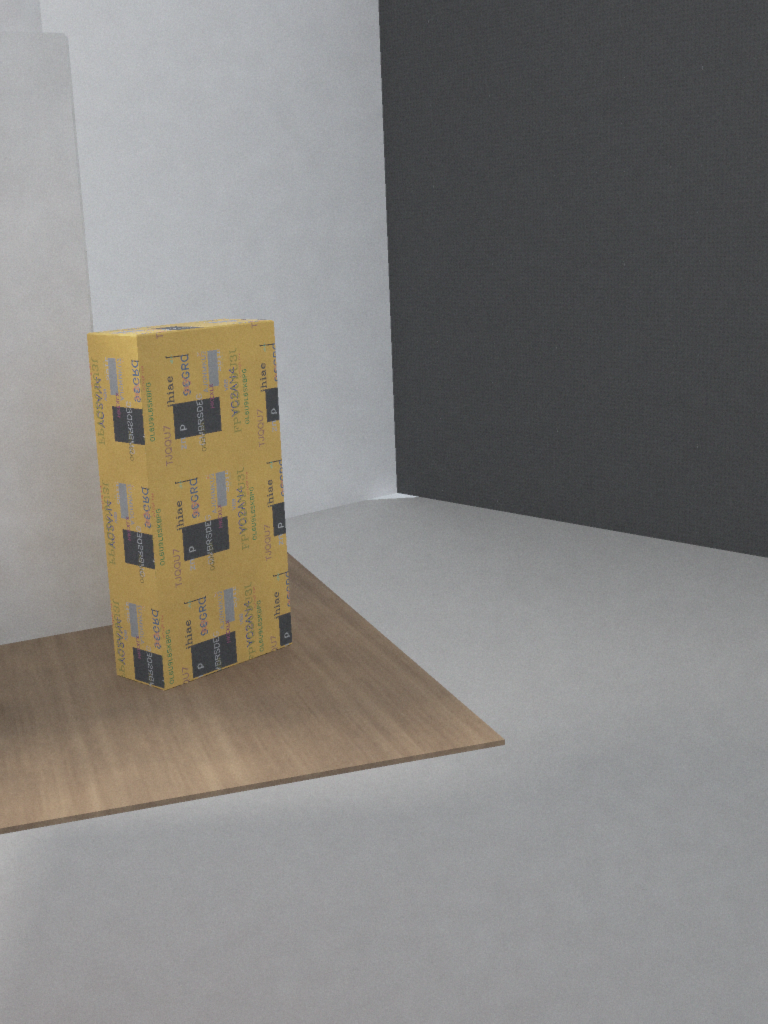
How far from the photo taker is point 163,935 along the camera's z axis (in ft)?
6.962

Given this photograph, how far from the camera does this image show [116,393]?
2.037 ft

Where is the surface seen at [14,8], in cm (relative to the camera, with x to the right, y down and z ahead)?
(-37.2, -50.7, 129.6)

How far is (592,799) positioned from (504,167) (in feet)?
9.595

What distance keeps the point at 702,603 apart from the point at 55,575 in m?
3.288

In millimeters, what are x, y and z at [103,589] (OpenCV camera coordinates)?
(-163, 45, 749)

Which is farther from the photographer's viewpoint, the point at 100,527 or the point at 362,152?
the point at 362,152

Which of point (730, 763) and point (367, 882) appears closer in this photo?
point (367, 882)

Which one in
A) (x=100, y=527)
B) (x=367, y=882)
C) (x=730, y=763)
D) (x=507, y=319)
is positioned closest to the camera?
(x=100, y=527)

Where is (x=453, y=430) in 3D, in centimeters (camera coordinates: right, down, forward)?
(28.3, -33.2, 525.2)

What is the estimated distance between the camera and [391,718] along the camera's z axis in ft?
1.948

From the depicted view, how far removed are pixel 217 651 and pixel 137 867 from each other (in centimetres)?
182.4

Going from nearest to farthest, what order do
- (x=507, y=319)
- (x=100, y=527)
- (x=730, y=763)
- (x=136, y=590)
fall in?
1. (x=136, y=590)
2. (x=100, y=527)
3. (x=730, y=763)
4. (x=507, y=319)

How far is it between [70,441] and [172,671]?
6.34 inches

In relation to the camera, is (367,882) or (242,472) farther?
(367,882)

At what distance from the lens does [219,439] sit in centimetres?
64.8

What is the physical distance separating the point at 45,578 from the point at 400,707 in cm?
24.1

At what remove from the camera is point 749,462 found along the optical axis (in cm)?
427.3

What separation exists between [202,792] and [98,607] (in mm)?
251

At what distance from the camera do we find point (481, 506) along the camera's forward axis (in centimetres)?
521.2

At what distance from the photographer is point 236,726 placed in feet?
1.941

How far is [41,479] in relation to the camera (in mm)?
720

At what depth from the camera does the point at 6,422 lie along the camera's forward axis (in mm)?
706
